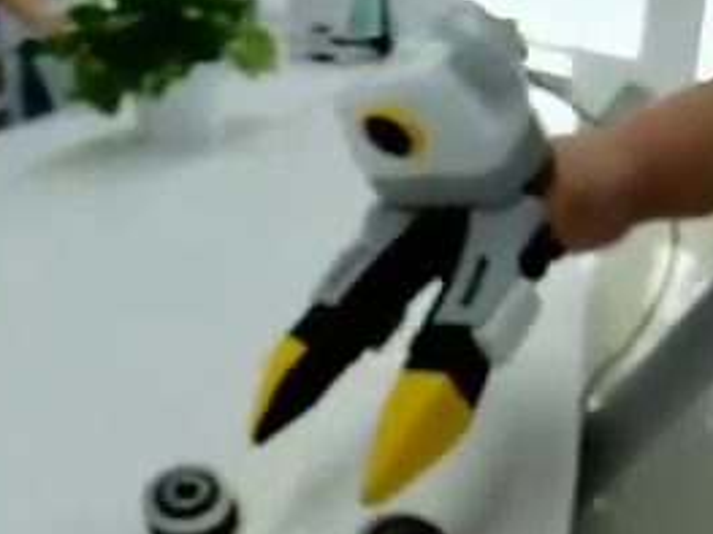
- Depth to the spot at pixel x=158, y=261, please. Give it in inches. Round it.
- Depth: 19 inches.
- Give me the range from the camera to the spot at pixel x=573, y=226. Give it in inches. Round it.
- That's 10 inches.
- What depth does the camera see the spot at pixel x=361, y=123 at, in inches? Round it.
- The depth is 9 inches.
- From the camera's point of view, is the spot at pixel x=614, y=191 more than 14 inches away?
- no
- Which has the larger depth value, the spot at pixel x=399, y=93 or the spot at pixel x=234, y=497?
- The spot at pixel x=234, y=497 is farther.
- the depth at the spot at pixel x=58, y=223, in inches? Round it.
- That's 22 inches.
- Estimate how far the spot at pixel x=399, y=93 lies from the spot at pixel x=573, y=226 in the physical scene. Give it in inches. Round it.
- The distance is about 4 inches.
